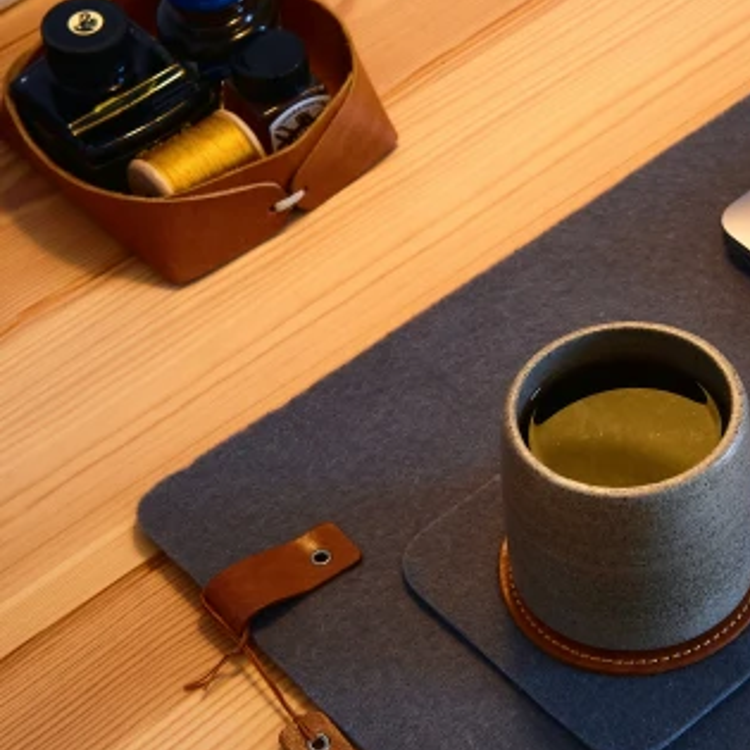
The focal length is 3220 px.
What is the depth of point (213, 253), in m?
1.070
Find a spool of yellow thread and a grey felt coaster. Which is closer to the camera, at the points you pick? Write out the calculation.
Spool of yellow thread: at (194, 158), depth ~ 105.2 cm
Grey felt coaster: at (636, 698), depth ~ 94.0 cm
Depths: 94.0 < 105.2
Closer: grey felt coaster
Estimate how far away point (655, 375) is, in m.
0.922
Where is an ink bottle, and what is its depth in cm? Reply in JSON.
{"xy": [103, 91], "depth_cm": 105.6}
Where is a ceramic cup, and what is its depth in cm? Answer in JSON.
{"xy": [632, 532], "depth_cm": 87.9}
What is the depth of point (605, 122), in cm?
110.6
